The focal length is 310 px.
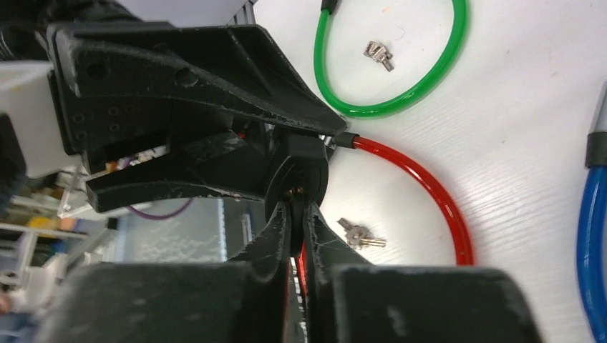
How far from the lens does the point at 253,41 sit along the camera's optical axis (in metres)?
0.17

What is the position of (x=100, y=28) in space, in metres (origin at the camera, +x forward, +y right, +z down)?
(0.118, -0.078, -0.056)

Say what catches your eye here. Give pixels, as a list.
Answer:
- green cable [401,100]

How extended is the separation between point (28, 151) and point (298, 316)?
0.493ft

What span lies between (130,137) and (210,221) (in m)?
0.33

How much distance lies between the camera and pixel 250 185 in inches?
7.53

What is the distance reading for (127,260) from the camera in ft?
2.08

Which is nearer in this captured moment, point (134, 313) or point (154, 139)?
point (134, 313)

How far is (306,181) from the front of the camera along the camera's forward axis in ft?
0.49

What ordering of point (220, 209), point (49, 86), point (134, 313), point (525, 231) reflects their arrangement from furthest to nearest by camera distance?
point (220, 209) → point (525, 231) → point (49, 86) → point (134, 313)

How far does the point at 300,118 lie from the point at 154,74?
0.218 feet

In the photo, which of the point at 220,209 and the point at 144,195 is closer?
the point at 144,195

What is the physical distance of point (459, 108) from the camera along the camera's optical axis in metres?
0.28

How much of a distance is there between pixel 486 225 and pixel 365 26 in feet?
0.92

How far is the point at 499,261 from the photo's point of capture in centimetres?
22.2

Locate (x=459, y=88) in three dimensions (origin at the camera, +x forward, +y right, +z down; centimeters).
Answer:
(28.3, 14.5, -7.8)

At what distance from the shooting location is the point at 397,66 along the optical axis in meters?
0.34

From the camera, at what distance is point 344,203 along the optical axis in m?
0.33
